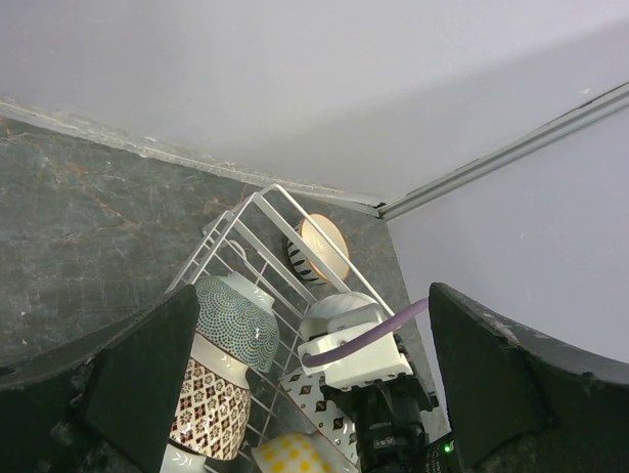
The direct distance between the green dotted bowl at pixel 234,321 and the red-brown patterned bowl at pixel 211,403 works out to 0.07 meters.
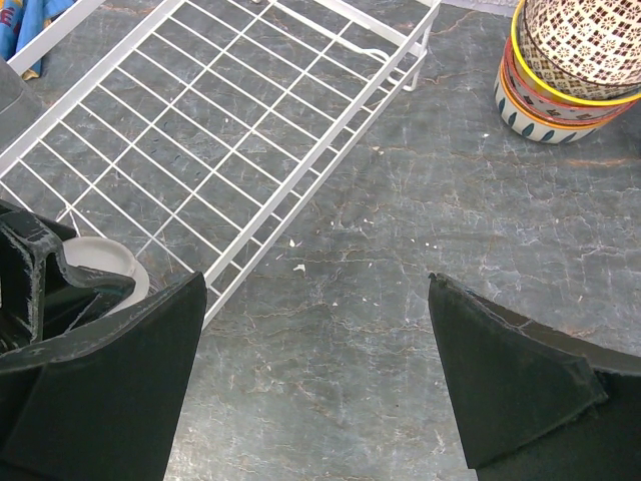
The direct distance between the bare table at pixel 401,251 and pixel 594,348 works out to 0.28 meters.
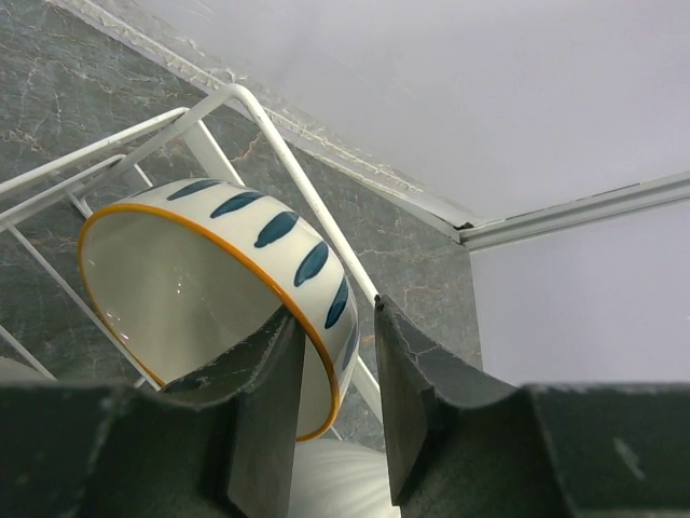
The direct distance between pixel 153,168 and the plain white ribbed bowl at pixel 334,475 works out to 0.21 meters.
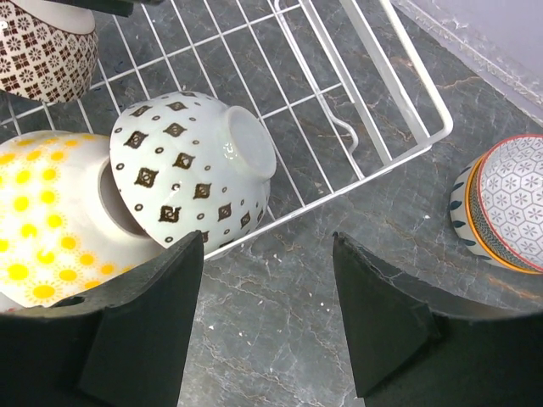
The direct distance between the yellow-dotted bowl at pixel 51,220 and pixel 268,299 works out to 0.19 meters.
